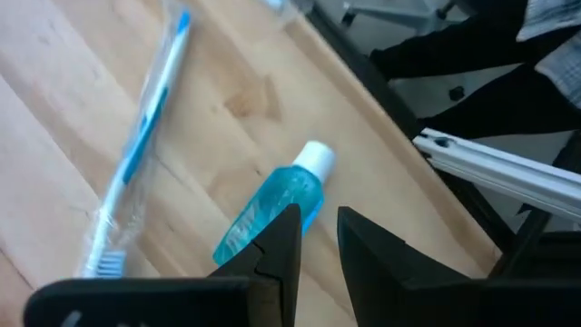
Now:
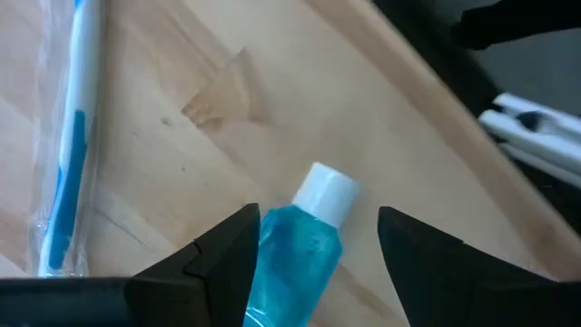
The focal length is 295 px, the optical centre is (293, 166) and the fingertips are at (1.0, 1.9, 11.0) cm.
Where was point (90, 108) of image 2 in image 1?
[171, 88]
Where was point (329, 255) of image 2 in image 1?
[314, 197]
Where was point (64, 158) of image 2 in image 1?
[149, 114]
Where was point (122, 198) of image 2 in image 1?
[174, 150]
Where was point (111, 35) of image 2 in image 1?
[189, 54]
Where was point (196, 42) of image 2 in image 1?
[239, 67]
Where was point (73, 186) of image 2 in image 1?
[148, 135]
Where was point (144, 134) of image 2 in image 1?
[197, 113]
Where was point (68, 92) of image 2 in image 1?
[161, 78]
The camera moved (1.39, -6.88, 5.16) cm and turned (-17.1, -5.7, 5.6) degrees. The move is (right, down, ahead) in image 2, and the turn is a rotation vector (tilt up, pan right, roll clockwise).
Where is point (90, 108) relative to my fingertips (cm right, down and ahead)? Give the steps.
Same point in image 1: (171, 88)
Lens distortion: small
With the camera's turn undone = (171, 88) rotated by (17.1, 5.7, -5.6) degrees = (179, 1)
Shift in y = 1 − 108 = -107 px
Pixels from centre = 1 − 166 = -165 px
Depth = (focal length × move down − pixels from centre × move ahead) ÷ shift = (295 × (-6.88) − (-165) × 5.16) ÷ (-107) = (-2029.6 − (-851.4)) ÷ (-107) = -1178.2 ÷ (-107) = 11.0 cm
Right of the camera = (x − centre x) × depth ÷ focal length = (90 − 293) × 11.0 ÷ 295 = -7.6 cm
Down from the camera = (y − centre y) × depth ÷ focal length = (108 − 166) × 11.0 ÷ 295 = -2.2 cm
Offset = (right, down, depth) − fingertips = (-7.6, -2.2, 11.0) − (1.0, 1.9, 11.0) = (-8.6, -4.1, 0.0) cm
Would closing now pinch that exact spot? no
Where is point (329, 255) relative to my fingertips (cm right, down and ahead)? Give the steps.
Same point in image 1: (314, 197)
Lens distortion: small
With the camera's turn undone = (314, 197) rotated by (17.1, 5.7, -5.6) degrees = (343, 104)
Shift in y = 104 − 255 = -151 px
Pixels from centre = 104 − 166 = -62 px
Depth = (focal length × move down − pixels from centre × move ahead) ÷ shift = (295 × (-6.88) − (-62) × 5.16) ÷ (-151) = (-2029.6 − (-319.92)) ÷ (-151) = -1709.68 ÷ (-151) = 11.3 cm
Right of the camera = (x − centre x) × depth ÷ focal length = (329 − 293) × 11.3 ÷ 295 = 1.4 cm
Down from the camera = (y − centre y) × depth ÷ focal length = (255 − 166) × 11.3 ÷ 295 = 3.4 cm
Offset = (right, down, depth) − fingertips = (1.4, 3.4, 11.3) − (1.0, 1.9, 11.0) = (0.4, 1.5, 0.3) cm
Would closing now pinch that exact spot? maybe
